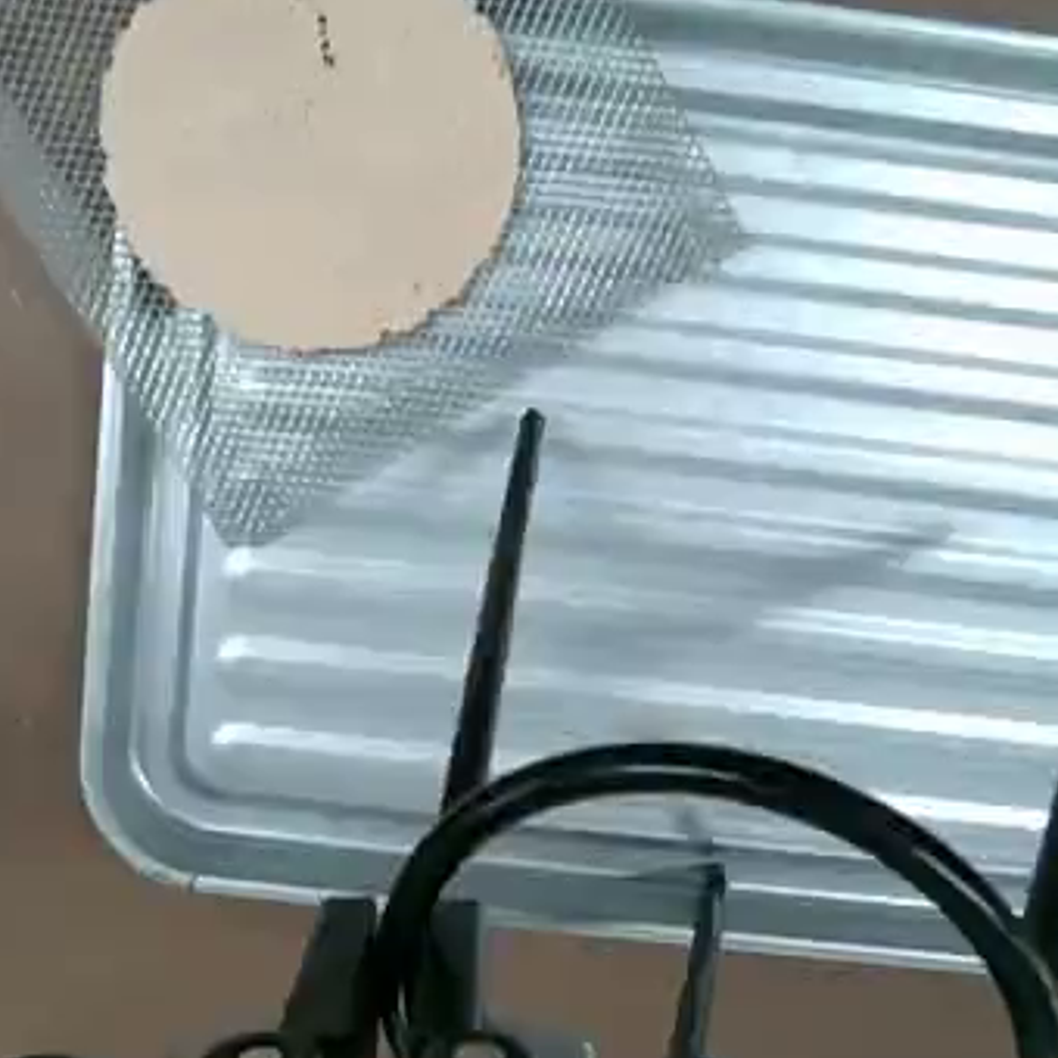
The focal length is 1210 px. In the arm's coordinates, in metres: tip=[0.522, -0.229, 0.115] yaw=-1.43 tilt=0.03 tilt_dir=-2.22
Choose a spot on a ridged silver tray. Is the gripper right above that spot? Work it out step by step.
Ridged silver tray: pixel (1040, 306)
Spot straight below the gripper: (430, 723)
Error right in the picture ≈ 0.131 m
Error up in the picture ≈ 0.091 m
Picture right, in the arm's axes = (cos(yaw), sin(yaw)) = (cos(-1.43), sin(-1.43)) = (0.140, -0.990)
Picture up, in the arm's axes = (-sin(yaw), cos(yaw)) = (0.990, 0.140)
Move = error right * picture right + error up * picture up = 0.131 * (0.140, -0.990) + 0.091 * (0.990, 0.140) = (0.108, -0.117) m
Target = tip + move = (0.522, -0.229) + (0.108, -0.117) = (0.630, -0.346) m
Length of the move = sqrt(0.108^2 + (-0.117)^2) = 0.159 m
Lined up (within 0.02 m)? 0.159 >= 0.02, so no
